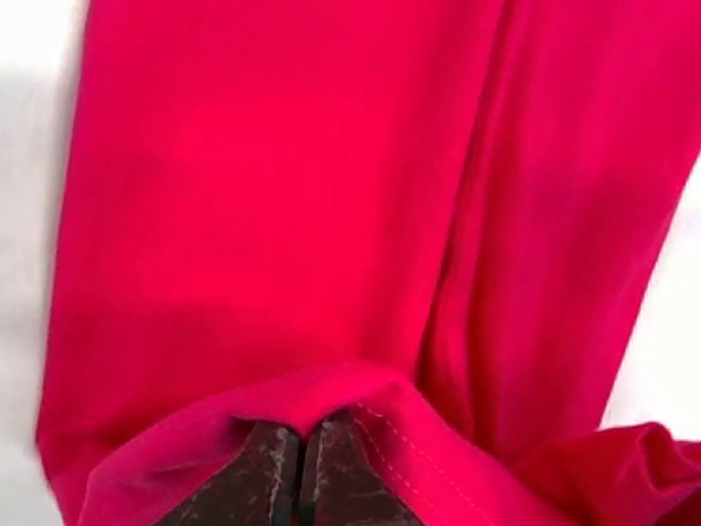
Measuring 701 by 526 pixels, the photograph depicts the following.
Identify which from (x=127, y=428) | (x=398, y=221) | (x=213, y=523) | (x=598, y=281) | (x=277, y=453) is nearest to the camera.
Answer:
(x=213, y=523)

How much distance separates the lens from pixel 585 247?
0.828ft

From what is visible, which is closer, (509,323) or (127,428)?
(127,428)

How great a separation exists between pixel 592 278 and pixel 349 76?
10.9 centimetres

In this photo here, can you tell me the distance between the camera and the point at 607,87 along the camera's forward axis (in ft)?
0.804

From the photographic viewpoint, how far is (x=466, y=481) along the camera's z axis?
181 millimetres

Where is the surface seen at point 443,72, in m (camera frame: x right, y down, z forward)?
(0.027, -0.055, 0.223)

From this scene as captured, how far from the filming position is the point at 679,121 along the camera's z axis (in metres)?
0.258

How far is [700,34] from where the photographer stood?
25.4cm

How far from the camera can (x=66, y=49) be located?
0.629 feet

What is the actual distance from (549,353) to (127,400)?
13.9 centimetres

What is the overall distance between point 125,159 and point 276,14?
0.056 meters

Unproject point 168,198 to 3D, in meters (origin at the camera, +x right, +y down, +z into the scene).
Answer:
(-0.049, -0.017, 0.201)

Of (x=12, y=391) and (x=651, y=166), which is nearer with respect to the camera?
(x=12, y=391)

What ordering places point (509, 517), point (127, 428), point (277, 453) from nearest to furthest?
point (277, 453), point (509, 517), point (127, 428)

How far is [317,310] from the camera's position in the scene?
0.723ft

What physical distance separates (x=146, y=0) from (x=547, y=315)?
0.156 meters

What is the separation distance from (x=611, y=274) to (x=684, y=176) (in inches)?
1.78

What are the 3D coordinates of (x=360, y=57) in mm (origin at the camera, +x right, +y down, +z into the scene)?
(3, -58, 216)

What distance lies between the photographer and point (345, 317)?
0.733 ft

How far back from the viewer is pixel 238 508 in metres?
0.088
